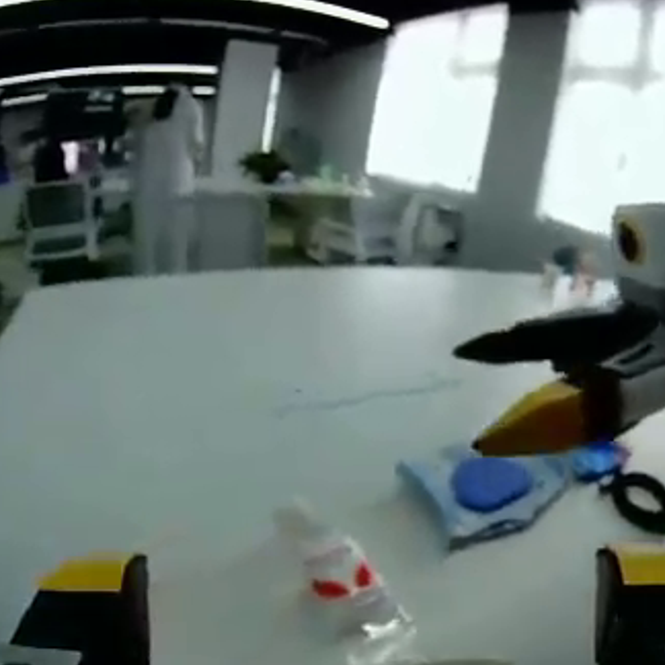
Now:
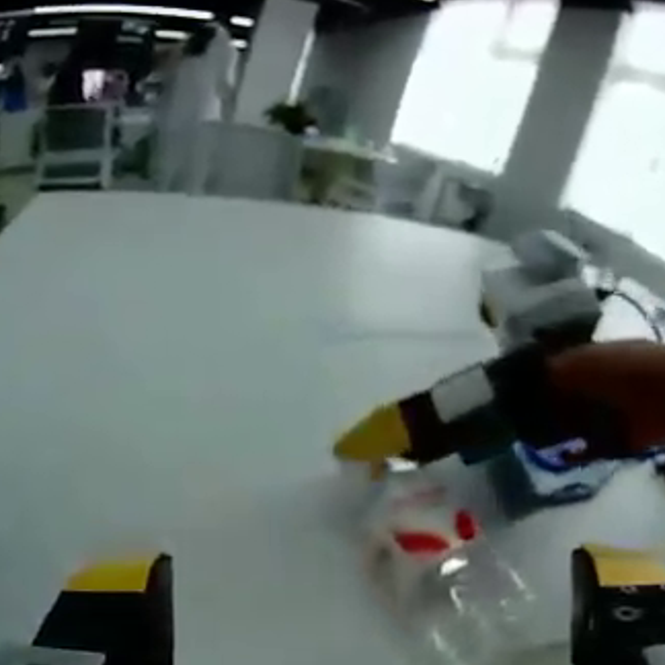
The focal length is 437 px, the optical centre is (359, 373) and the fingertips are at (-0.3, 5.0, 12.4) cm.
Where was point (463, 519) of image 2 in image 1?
[361, 570]
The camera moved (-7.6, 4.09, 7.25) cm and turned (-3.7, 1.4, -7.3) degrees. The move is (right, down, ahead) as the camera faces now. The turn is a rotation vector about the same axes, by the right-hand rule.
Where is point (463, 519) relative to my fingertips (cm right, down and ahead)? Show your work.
In image 1: (361, 570)
Lens distortion: large, but it has little effect on this depth
Corrected for the turn = (361, 570) rotated by (3.7, -1.4, 7.3) degrees = (328, 535)
Disparity in x = 328 - 463 = -135 px
Pixels from centre = 328 - 359 = -31 px
Depth = (focal length · move right - pixels from centre · move ahead) / disparity = (437 · (-7.6) - (-31) · 7.25) / (-135) = (-3321.2 - (-224.75)) / (-135) = -3096.45 / (-135) = 22.9 cm
Right of the camera ≈ 5.8 cm
Down from the camera ≈ 8.2 cm
Offset = (right, down, depth) - fingertips = (5.8, 8.2, 22.9) - (-0.3, 5.0, 12.4) = (6.1, 3.2, 10.5) cm
Between the fingers? no
